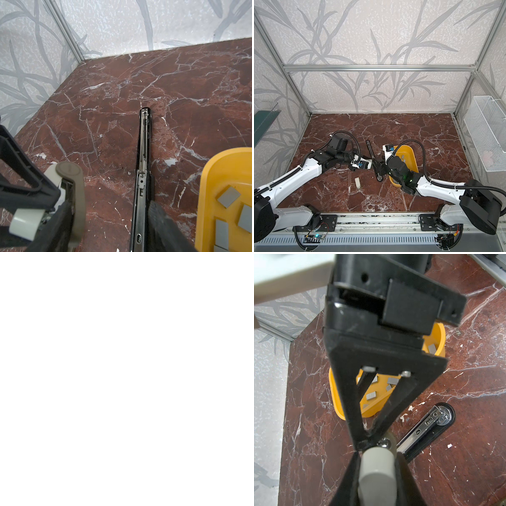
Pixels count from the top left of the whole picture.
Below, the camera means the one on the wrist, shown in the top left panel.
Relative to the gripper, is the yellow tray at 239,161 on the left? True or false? False
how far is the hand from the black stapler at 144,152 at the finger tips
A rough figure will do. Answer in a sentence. Measured from the fingertips, the black stapler at 144,152 is 18 cm away.
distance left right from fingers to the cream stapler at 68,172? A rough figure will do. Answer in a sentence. The horizontal offset in the image from the tool tip to the cream stapler at 68,172 is 4 cm left.
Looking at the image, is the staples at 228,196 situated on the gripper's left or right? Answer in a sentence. In this image, the staples at 228,196 sit on the gripper's right.
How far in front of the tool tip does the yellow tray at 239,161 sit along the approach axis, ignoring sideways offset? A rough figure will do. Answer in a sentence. Measured along the approach axis, the fingertips are short of the yellow tray at 239,161 by 7 cm.
